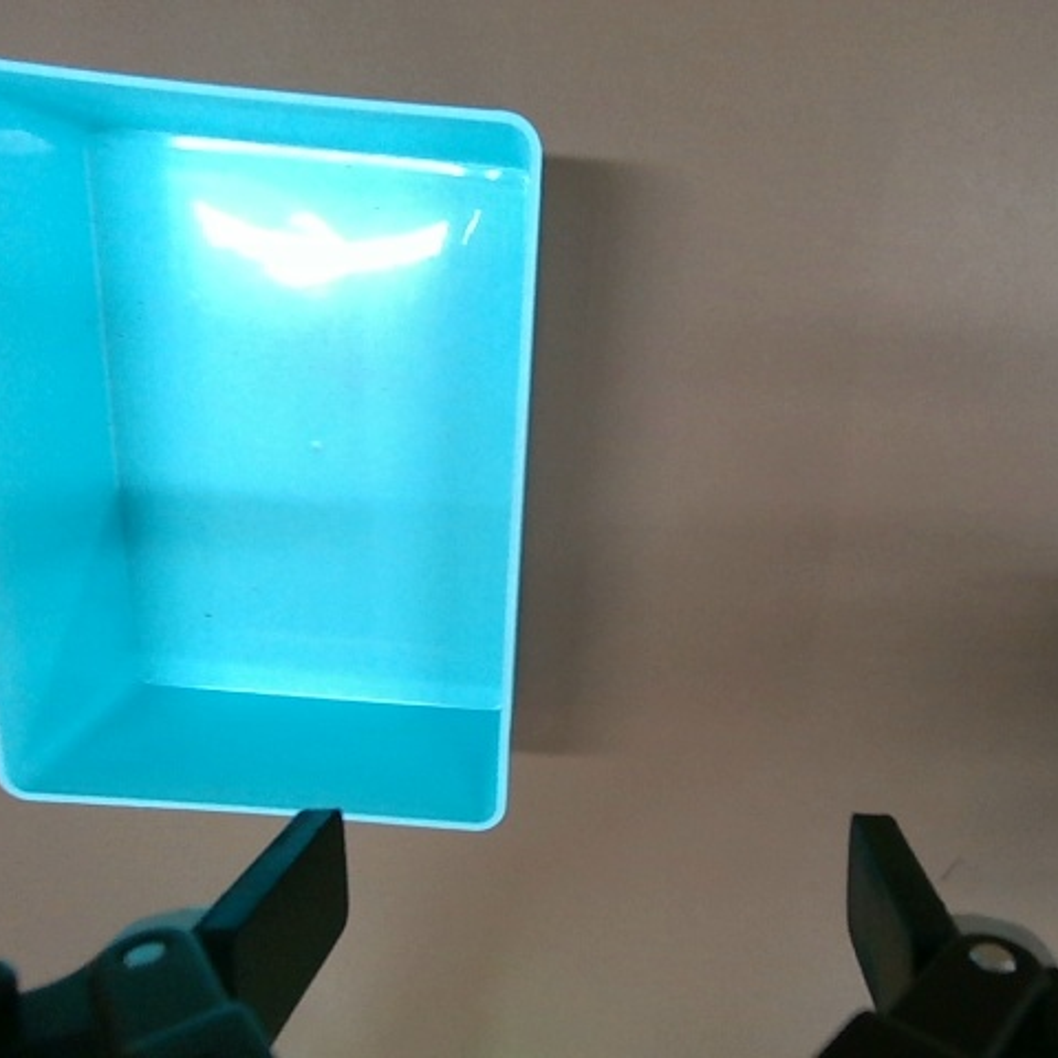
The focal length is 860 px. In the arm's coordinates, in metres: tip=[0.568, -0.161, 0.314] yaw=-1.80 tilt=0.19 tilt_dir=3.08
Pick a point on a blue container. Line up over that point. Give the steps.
Blue container: pixel (234, 309)
Going straight down, the gripper lands at: (612, 497)
Error right in the image ≈ -0.190 m
Error up in the image ≈ 0.105 m
Image right, in the arm's axes = (cos(yaw), sin(yaw)) = (cos(-1.80), sin(-1.80)) = (-0.227, -0.974)
Image up, in the arm's axes = (-sin(yaw), cos(yaw)) = (0.974, -0.227)
Move = error right * image right + error up * image up = -0.190 * (-0.227, -0.974) + 0.105 * (0.974, -0.227) = (0.145, 0.161) m
Goal = tip + move = (0.568, -0.161) + (0.145, 0.161) = (0.713, 0.000) m
Length of the move = sqrt(0.145^2 + 0.161^2) = 0.217 m
Lined up already (within 0.02 m)? 0.217 >= 0.02, so no
